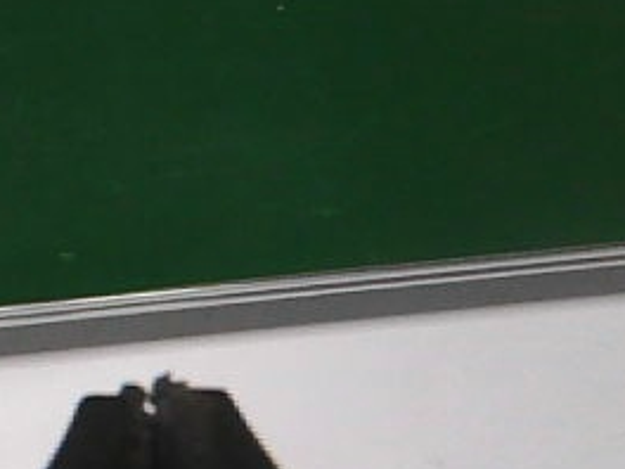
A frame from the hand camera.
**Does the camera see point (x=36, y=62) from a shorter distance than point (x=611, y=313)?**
Yes

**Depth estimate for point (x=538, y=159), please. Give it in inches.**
Depth: 13 in.

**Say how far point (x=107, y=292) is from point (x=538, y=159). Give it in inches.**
~5 in

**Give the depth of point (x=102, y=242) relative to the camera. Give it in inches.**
Approximately 12 in.

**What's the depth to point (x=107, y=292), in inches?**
That's 12 in.

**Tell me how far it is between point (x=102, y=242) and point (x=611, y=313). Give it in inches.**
7 in or so.

